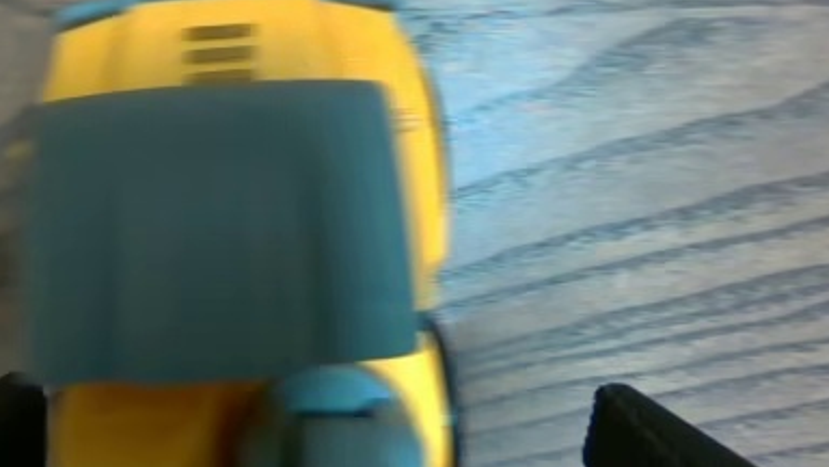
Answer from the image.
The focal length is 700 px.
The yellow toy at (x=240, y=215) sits 1.5 inches from the gripper's fingertips.
